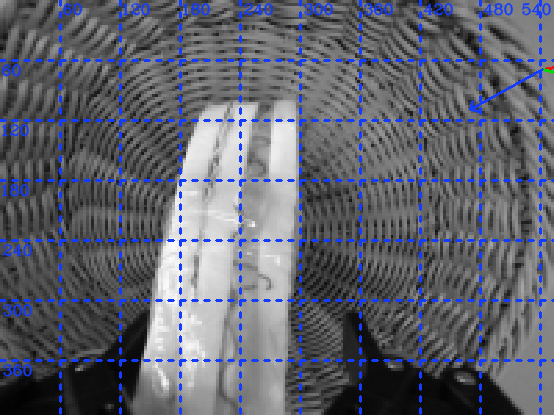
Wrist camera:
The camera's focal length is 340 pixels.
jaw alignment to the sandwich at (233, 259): left 0.00 m; up 0.04 m
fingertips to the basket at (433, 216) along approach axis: 0.03 m
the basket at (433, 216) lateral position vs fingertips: right 0.10 m
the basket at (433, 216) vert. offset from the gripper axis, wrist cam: up 0.04 m
